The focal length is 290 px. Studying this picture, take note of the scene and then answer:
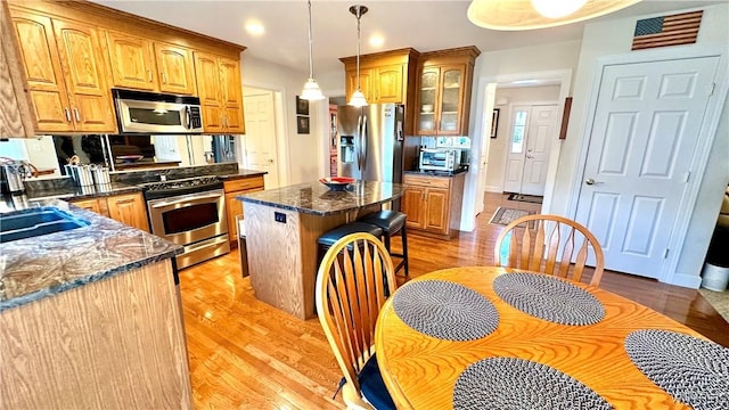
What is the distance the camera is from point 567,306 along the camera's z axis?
1.12 metres

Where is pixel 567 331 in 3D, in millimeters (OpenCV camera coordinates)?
(679, 424, 977)

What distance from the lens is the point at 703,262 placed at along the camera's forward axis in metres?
2.71

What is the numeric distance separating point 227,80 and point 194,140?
0.82 metres

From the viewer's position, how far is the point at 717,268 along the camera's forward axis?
2688 mm

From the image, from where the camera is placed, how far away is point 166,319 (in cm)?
123

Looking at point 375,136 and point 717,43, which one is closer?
point 717,43

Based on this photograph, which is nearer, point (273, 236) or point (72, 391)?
point (72, 391)

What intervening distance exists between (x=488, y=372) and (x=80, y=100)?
3519 millimetres

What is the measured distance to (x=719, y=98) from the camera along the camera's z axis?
2.42 metres

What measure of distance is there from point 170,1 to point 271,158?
2.48 m

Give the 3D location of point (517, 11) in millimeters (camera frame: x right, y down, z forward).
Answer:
(600, -756, 1146)

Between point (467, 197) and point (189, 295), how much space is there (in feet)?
11.7

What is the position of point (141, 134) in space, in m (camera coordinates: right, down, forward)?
(-2.23, -0.70, 2.93)

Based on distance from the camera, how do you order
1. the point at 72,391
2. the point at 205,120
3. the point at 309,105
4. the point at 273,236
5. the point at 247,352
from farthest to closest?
1. the point at 309,105
2. the point at 205,120
3. the point at 273,236
4. the point at 247,352
5. the point at 72,391

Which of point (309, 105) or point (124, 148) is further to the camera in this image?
point (309, 105)

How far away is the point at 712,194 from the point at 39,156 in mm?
5852

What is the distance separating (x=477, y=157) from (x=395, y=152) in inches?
45.7

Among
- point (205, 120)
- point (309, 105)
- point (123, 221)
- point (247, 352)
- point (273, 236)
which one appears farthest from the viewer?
point (309, 105)

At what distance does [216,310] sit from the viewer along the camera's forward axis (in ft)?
7.54

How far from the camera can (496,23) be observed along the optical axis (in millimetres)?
1207

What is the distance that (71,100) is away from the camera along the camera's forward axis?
2.45 meters

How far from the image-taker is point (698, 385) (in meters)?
0.75
